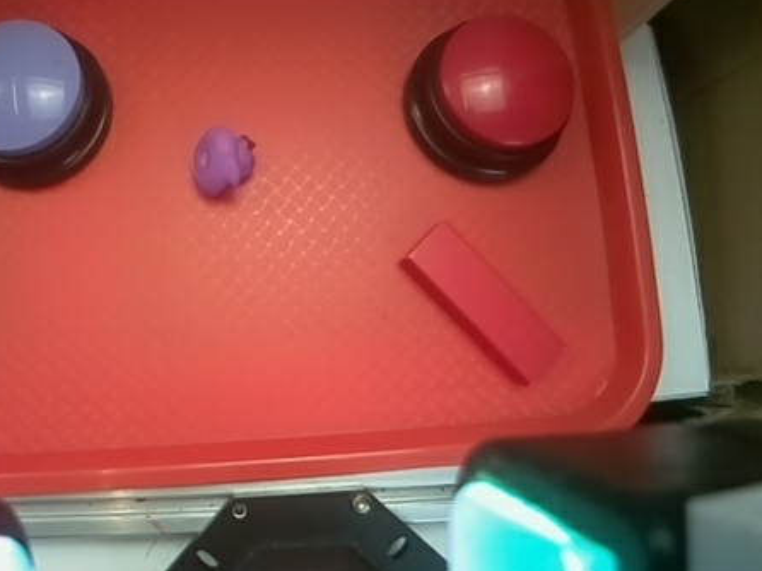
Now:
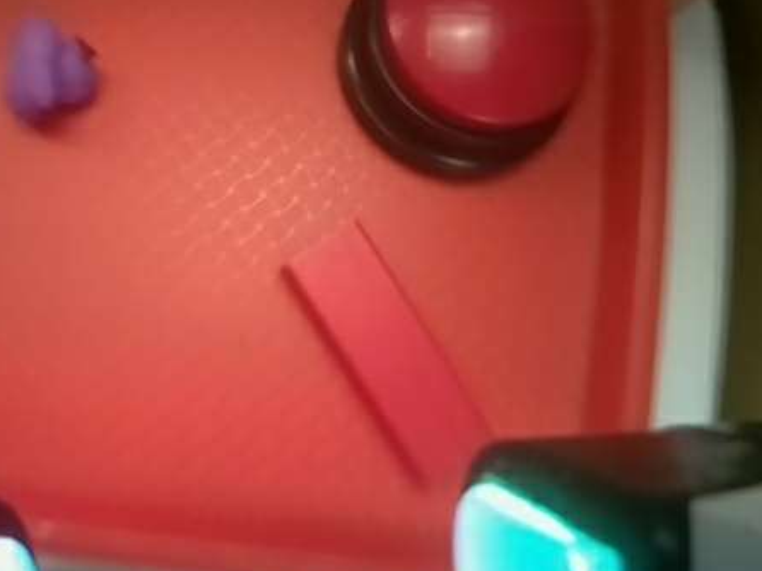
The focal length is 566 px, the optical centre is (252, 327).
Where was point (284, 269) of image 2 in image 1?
[402, 261]
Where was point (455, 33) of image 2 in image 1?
[480, 88]
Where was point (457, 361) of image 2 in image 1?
[526, 301]
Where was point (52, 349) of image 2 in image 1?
[260, 345]
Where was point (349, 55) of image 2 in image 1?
[415, 114]
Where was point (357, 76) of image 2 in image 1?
[423, 127]
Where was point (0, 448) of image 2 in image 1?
[238, 419]
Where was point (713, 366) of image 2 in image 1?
[695, 273]
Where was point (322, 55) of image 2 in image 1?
[393, 117]
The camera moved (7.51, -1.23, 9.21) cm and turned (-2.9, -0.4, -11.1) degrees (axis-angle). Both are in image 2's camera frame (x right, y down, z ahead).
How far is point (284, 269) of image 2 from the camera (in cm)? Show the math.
In image 1: (402, 261)
Lens distortion: small
Without the rotation = (402, 261) rotated by (2.9, 0.4, 11.1) degrees = (420, 263)
Disparity in x = 420 - 284 = 136 px
Pixels from centre = 420 - 252 = 168 px
Depth = (focal length × move right - pixels from centre × move ahead) / disparity = (566 × 7.51 - 168 × 9.21) / 136 = (4250.66 - 1547.28) / 136 = 2703.38 / 136 = 19.9 cm
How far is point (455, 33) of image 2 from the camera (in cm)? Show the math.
In image 1: (480, 88)
Lens distortion: too large to triangulate
Depth ≈ 18.1 cm
